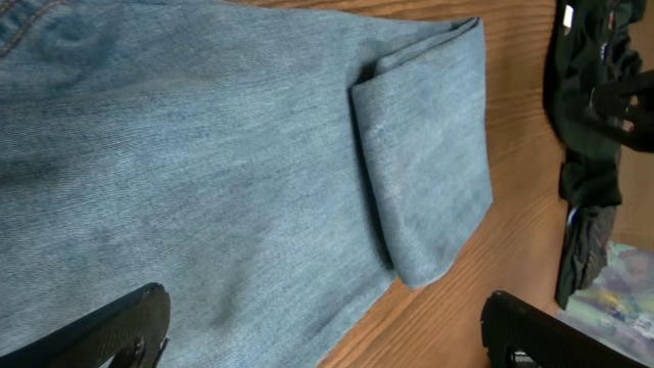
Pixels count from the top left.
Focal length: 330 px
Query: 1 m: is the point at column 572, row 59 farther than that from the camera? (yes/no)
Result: No
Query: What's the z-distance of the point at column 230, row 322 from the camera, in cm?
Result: 18.6
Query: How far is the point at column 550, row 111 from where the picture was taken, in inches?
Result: 18.5
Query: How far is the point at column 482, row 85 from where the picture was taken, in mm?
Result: 302
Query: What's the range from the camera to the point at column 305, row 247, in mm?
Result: 223
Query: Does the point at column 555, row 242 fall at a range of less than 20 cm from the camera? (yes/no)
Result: No
